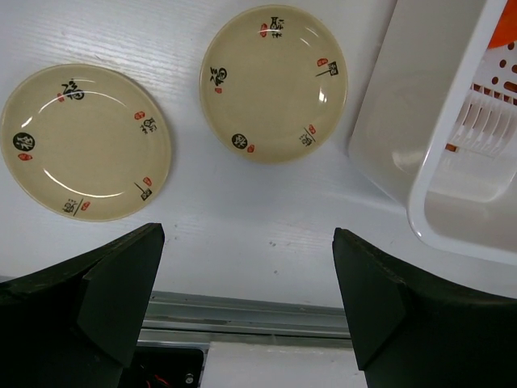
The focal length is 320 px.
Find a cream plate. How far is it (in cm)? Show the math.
Location: (86, 141)
Endpoints: (85, 65), (85, 219)
Apparent size = 219 - 65 = 154 px
True size ~ 14.9 cm
Depth = focal length * true size / apparent size = 320 * 14.9 / 154 = 31.0 cm
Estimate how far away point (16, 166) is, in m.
0.298
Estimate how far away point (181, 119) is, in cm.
32.3
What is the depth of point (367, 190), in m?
0.391
